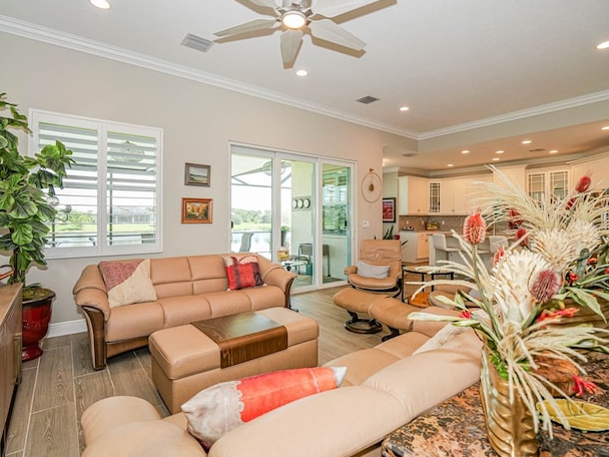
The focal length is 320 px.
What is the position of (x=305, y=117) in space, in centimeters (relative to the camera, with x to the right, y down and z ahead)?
(1, -184, 534)

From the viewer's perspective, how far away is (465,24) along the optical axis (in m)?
3.06

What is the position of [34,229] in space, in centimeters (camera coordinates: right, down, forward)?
(-237, 1, 286)

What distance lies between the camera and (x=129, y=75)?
3833 mm

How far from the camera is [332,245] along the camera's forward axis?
609cm

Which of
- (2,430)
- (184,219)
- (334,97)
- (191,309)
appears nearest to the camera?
(2,430)

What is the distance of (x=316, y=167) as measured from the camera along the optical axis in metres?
5.64

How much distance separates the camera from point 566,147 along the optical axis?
6.58 m

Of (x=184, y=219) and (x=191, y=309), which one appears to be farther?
(x=184, y=219)

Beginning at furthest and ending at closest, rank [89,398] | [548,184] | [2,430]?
[548,184] > [89,398] > [2,430]

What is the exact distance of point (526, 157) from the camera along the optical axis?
7.77m

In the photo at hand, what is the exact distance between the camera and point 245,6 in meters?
2.85

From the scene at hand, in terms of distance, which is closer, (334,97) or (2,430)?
(2,430)

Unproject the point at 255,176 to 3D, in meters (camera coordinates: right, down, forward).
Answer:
(-0.76, -0.81, 5.04)

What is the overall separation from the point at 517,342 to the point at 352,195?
5.46 meters

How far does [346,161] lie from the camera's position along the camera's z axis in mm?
5944

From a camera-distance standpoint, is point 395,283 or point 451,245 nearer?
point 395,283

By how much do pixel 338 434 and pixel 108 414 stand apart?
0.88 meters

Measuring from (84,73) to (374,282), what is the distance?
4199mm

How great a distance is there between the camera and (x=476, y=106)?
5.24m

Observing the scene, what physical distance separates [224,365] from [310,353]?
2.49ft

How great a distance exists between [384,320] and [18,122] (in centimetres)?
361

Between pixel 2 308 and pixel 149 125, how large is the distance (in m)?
2.69
